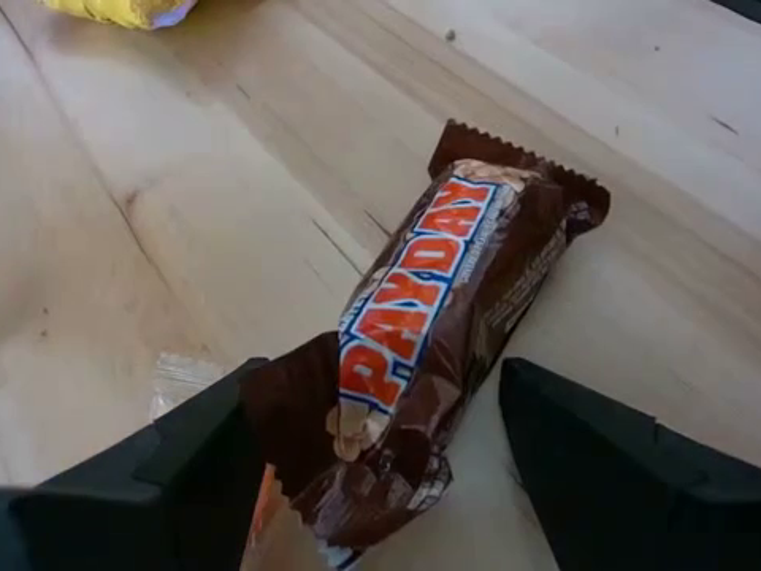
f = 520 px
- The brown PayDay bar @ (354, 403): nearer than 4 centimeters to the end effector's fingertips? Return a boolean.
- true
